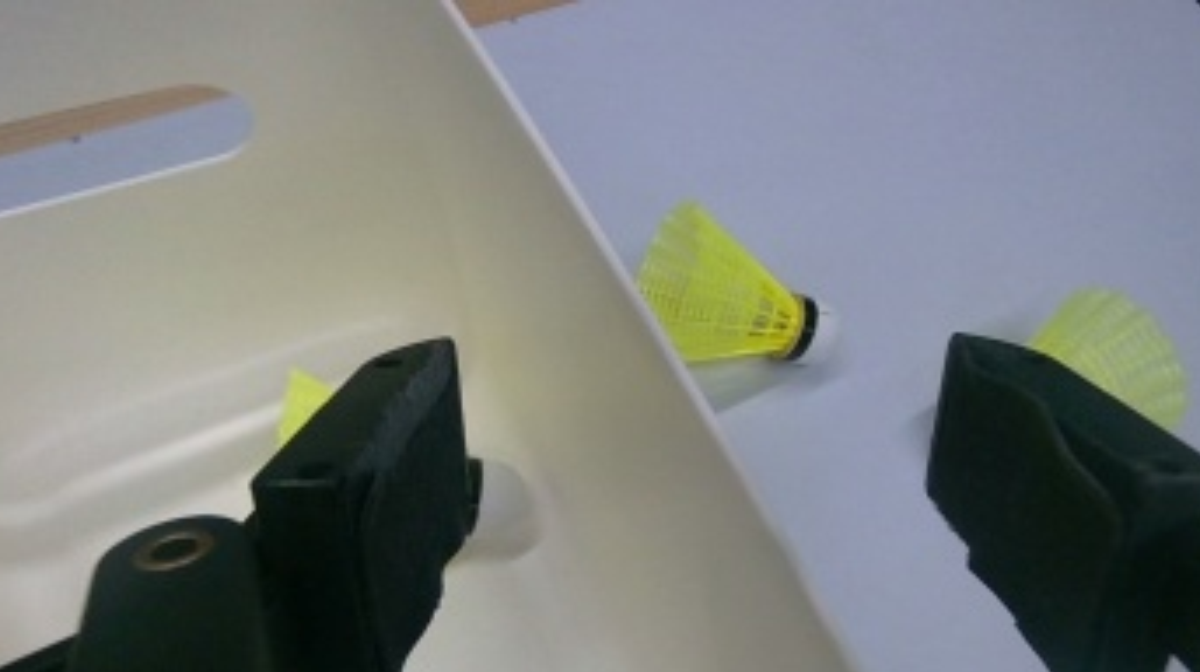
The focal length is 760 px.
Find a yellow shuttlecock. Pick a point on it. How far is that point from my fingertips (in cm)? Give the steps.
Where the fingertips would meet: at (715, 434), depth ≈ 11.2 cm
Yellow shuttlecock: at (1103, 337), depth ≈ 27.8 cm
Ahead = object depth − fingertip depth = 27.8 − 11.2 = 16.6 cm
Right of the fingertips ≈ 15.8 cm
Down from the fingertips ≈ -3.3 cm
Distance = √(ahead² + right² + down²) = √(16.6² + 15.8² + (-3.3)²) = 23.2 cm
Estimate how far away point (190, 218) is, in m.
0.222
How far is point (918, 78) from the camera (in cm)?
40.1
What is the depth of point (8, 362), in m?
0.225
